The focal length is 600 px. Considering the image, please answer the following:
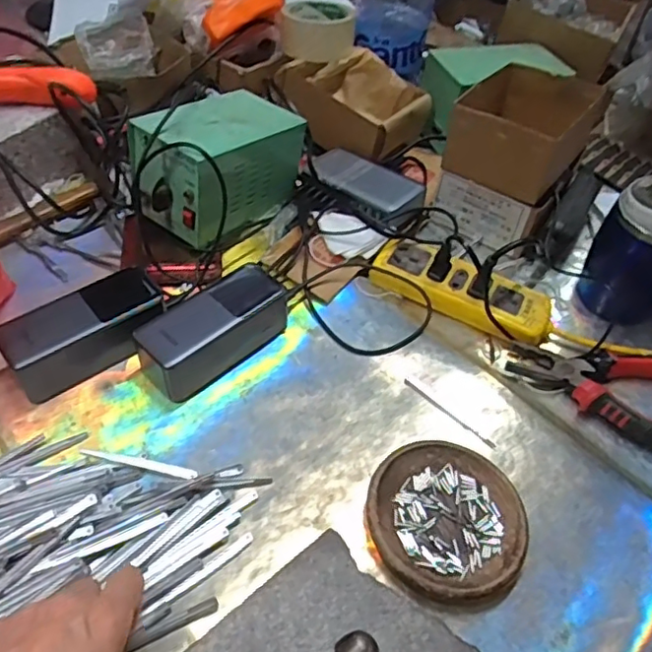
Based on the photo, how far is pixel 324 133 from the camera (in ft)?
2.378

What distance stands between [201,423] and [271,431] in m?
0.057

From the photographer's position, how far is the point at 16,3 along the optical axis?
36.81 inches

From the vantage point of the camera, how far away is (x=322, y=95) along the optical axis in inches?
27.77

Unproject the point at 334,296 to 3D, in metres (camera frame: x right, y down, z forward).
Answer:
(0.008, -0.028, 0.579)

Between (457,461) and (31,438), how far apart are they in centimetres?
33.1

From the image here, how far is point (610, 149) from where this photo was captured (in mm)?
811

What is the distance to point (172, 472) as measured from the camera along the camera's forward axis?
454 mm

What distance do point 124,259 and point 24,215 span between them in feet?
0.380

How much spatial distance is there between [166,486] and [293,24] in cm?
55.2

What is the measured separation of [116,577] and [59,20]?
77.5 cm

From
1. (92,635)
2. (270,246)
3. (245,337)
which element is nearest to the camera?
(92,635)

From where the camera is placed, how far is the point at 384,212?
24.52 inches

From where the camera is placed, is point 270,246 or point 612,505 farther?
point 270,246

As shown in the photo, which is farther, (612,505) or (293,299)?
(293,299)

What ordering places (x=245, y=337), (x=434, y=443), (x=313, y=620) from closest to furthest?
(x=313, y=620) < (x=434, y=443) < (x=245, y=337)

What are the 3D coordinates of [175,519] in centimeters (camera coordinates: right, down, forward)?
(-10.7, 13.8, 43.1)

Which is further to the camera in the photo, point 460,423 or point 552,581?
point 460,423

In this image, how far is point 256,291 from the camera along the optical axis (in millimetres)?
521

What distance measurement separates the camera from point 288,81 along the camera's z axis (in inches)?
28.22

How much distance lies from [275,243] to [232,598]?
33.4 cm

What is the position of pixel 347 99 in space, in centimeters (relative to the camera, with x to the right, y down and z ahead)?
(2.7, -28.6, 76.2)

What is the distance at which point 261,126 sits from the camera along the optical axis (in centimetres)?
58.3
